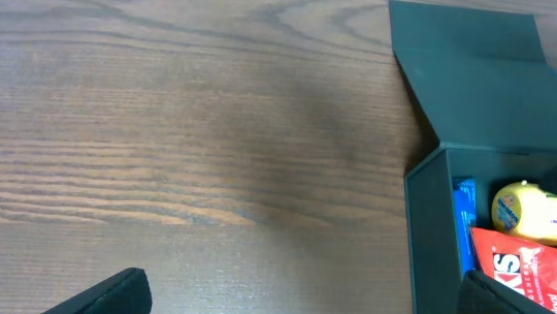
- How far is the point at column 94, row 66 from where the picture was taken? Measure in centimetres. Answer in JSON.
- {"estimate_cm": 37.6}
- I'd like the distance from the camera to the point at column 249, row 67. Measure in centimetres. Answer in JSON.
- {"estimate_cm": 38.3}
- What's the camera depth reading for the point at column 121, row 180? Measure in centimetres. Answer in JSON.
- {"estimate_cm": 33.0}
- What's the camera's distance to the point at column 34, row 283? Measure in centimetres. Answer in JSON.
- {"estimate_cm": 29.4}
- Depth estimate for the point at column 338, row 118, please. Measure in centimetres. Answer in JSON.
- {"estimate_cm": 36.4}
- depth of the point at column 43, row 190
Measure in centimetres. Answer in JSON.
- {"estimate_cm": 32.4}
